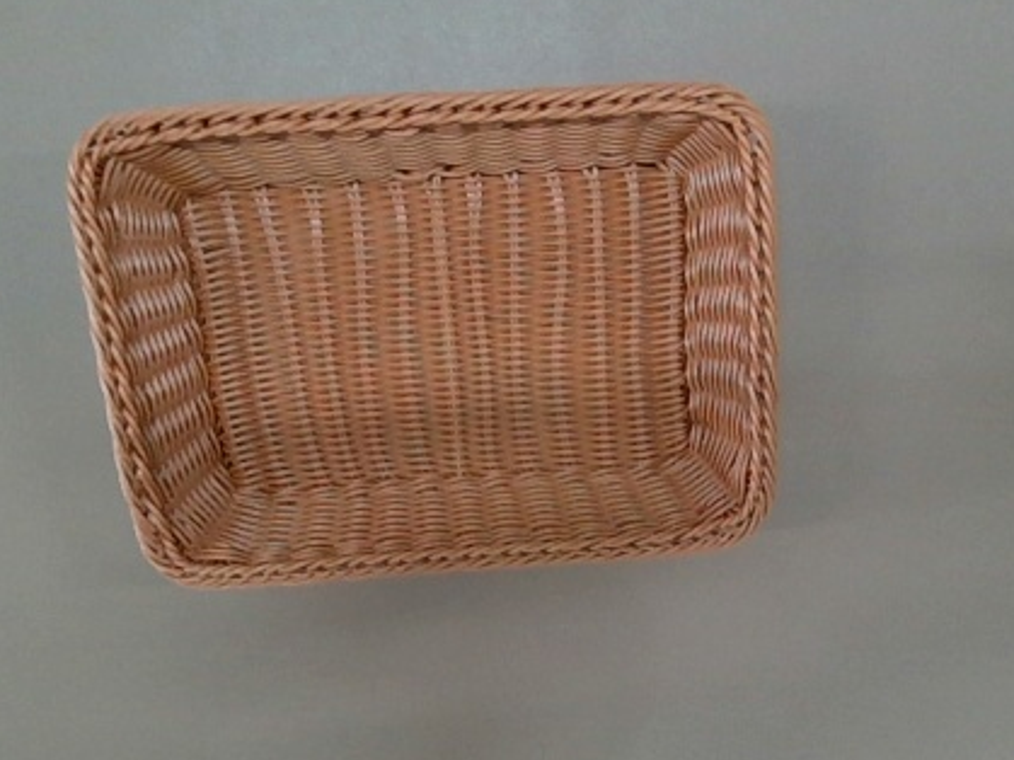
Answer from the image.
The brown basket at (412, 332) appears at a camera distance of 53 centimeters.
The brown basket at (412, 332) has a width of 34 centimeters.
